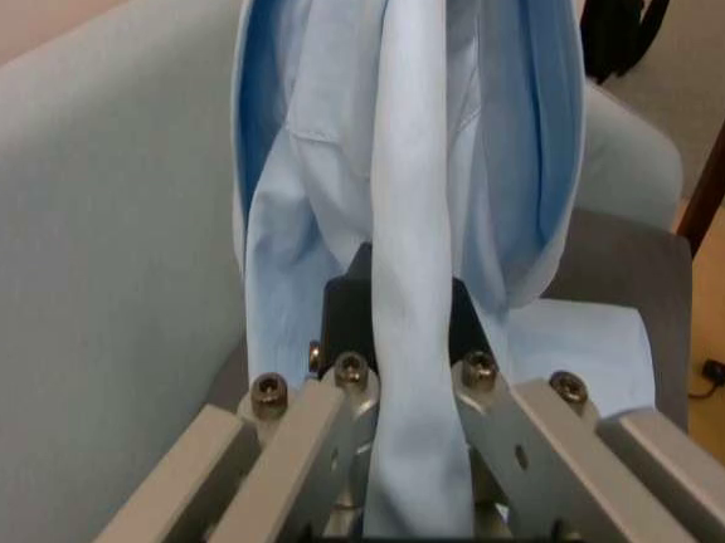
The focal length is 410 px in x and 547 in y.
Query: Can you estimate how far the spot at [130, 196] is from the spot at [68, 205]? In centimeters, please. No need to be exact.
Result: 7 centimeters
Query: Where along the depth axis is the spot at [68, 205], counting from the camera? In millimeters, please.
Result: 431 millimeters
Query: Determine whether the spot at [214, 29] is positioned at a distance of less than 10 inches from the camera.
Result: no
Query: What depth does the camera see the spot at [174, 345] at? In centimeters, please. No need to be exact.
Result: 58 centimeters
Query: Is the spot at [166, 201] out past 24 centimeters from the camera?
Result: yes
